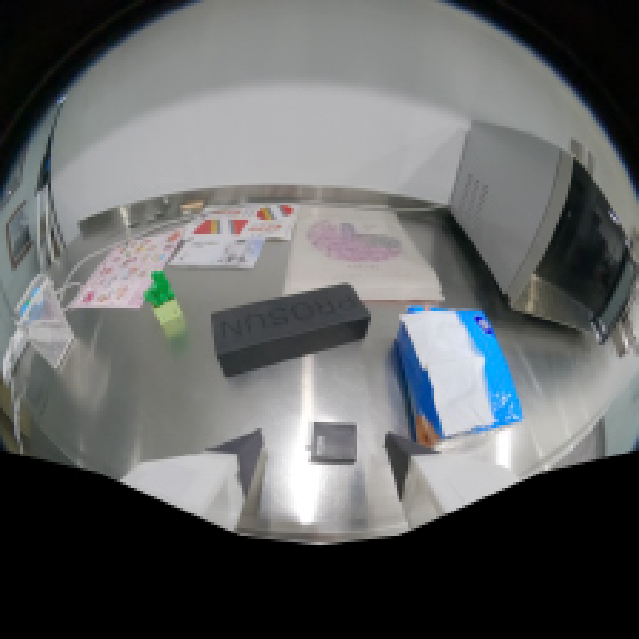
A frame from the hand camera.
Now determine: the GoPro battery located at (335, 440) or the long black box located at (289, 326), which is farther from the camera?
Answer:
long black box
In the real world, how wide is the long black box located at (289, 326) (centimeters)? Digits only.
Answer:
6
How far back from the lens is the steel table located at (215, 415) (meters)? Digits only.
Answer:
0.20
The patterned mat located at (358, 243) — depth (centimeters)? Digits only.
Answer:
40
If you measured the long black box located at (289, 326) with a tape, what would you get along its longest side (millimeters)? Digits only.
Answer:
154
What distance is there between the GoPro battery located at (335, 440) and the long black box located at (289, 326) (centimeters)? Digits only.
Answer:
11
